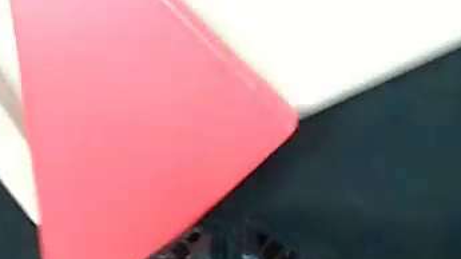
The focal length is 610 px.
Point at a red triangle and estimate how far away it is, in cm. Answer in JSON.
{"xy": [118, 115], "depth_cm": 12.5}
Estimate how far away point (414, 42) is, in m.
0.123
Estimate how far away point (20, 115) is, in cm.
12.7
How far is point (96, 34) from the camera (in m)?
0.117
